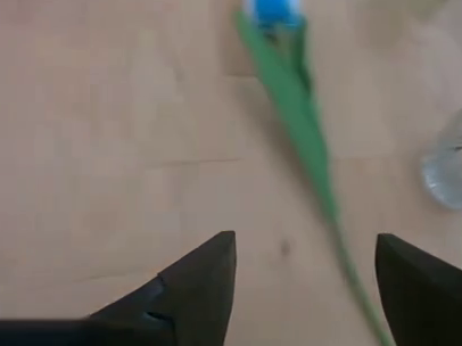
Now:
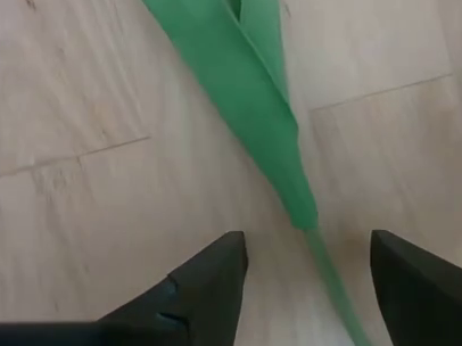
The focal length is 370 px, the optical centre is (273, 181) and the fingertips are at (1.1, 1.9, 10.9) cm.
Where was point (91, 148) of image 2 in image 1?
[206, 159]
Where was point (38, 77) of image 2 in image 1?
[180, 115]
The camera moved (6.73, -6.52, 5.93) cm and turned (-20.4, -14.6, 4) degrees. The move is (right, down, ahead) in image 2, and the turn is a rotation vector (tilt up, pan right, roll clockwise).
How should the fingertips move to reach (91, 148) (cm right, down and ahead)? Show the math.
Same point in image 1: (206, 159)
Lens distortion: small
With the camera's turn undone = (206, 159) rotated by (20.4, 14.6, -4) degrees = (294, 20)
Parallax in x = 294 - 91 = 203 px
Pixels from centre = 294 - 273 = 21 px
Depth = (focal length × move right - pixels from centre × move ahead) / parallax = (370 × 6.73 - 21 × 5.93) / 203 = (2490.1 - 124.53) / 203 = 2365.57 / 203 = 11.7 cm
Right of the camera = (x - centre x) × depth / focal length = (91 - 273) × 11.7 / 370 = -5.8 cm
Down from the camera = (y - centre y) × depth / focal length = (148 - 181) × 11.7 / 370 = -1.0 cm
Offset = (right, down, depth) - fingertips = (-5.8, -1.0, 11.7) - (1.1, 1.9, 10.9) = (-6.9, -2.9, 0.8) cm
If I closed now, would that point be between the fingertips? no
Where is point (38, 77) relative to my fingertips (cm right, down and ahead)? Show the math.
Same point in image 1: (180, 115)
Lens distortion: small
With the camera's turn undone = (180, 115) rotated by (20.4, 14.6, -4) degrees = (261, -28)
Parallax in x = 261 - 38 = 223 px
Pixels from centre = 261 - 273 = -12 px
Depth = (focal length × move right - pixels from centre × move ahead) / parallax = (370 × 6.73 - (-12) × 5.93) / 223 = (2490.1 - (-71.16)) / 223 = 2561.26 / 223 = 11.5 cm
Right of the camera = (x - centre x) × depth / focal length = (38 - 273) × 11.5 / 370 = -7.3 cm
Down from the camera = (y - centre y) × depth / focal length = (77 - 181) × 11.5 / 370 = -3.2 cm
Offset = (right, down, depth) - fingertips = (-7.3, -3.2, 11.5) - (1.1, 1.9, 10.9) = (-8.4, -5.1, 0.6) cm
If I closed now, would that point be between the fingertips? no
